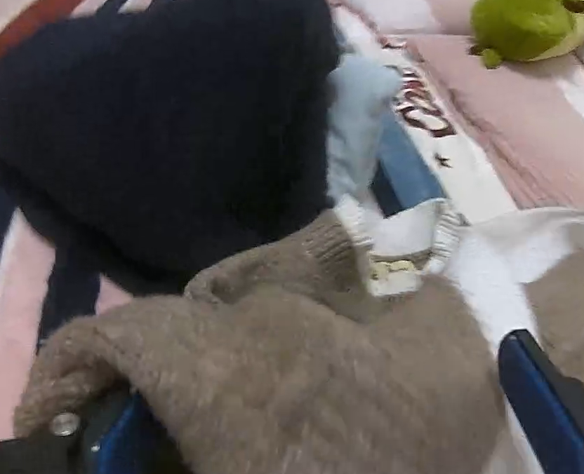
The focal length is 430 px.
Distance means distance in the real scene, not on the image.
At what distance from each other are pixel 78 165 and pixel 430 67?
2.175ft

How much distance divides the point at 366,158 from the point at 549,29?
1.891 ft

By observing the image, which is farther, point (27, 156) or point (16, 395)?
point (27, 156)

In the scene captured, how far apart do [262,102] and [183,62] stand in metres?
0.055

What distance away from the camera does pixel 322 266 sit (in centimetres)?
25.4

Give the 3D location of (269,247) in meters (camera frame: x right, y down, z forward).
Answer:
(-0.012, 0.006, 0.242)

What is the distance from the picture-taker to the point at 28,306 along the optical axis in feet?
0.698

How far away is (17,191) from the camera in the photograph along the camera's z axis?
25.4 cm

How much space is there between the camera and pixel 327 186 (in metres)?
0.306

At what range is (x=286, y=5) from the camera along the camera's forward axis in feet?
0.808

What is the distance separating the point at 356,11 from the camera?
883 millimetres

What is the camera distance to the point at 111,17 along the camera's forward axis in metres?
0.297

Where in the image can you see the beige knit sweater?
[291, 374]

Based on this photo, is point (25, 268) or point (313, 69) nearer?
point (25, 268)

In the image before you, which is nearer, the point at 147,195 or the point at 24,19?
the point at 147,195

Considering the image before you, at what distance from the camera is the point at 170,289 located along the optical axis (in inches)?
9.82

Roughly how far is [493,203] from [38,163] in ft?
1.536

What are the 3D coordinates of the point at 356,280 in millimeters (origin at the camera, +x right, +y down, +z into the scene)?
(41, 27, 269)
